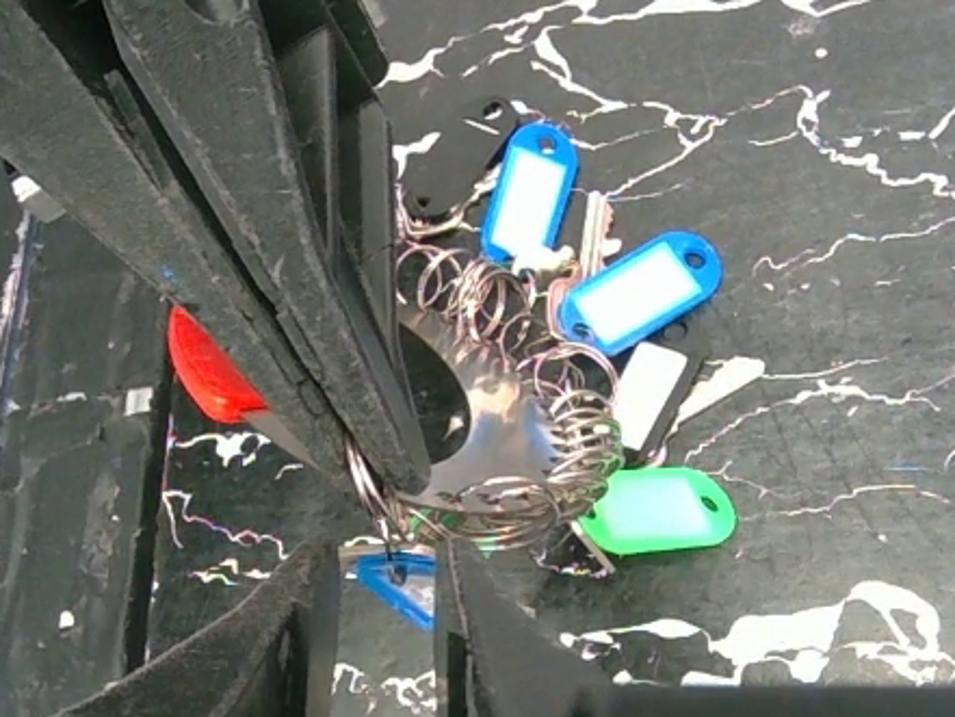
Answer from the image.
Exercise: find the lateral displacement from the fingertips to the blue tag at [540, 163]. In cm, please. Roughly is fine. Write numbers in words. right four centimetres
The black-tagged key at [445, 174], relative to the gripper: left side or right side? right
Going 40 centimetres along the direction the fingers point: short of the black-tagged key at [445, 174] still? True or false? false
